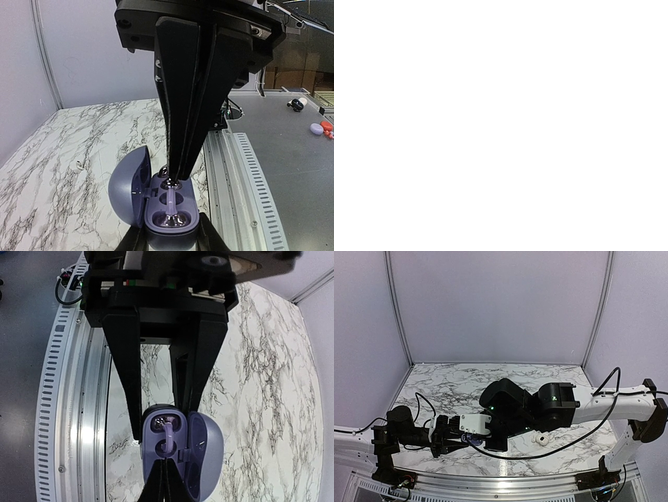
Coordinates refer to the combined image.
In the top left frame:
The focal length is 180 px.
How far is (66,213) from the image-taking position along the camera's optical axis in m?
0.296

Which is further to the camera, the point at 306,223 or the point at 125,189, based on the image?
the point at 306,223

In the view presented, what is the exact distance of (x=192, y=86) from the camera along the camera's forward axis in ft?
0.251

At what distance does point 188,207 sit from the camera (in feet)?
0.270

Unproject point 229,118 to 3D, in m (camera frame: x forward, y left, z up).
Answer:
(0.548, -0.193, 0.034)

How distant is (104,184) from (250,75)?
27.62 inches

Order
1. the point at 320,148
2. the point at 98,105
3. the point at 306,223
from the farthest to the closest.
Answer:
1. the point at 98,105
2. the point at 320,148
3. the point at 306,223

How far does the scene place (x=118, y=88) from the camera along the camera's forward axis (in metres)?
0.778

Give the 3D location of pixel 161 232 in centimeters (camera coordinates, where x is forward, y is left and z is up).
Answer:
(6.9, 0.4, -4.6)

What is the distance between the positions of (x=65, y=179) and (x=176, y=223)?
0.418m

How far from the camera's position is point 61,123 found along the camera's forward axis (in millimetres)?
659

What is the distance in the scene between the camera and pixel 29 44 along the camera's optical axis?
58.6 centimetres

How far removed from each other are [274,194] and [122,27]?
1.200 feet

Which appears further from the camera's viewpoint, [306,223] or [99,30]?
[99,30]

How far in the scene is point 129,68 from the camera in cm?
72.6

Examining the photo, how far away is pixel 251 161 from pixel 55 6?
3.278ft

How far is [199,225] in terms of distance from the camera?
74 mm
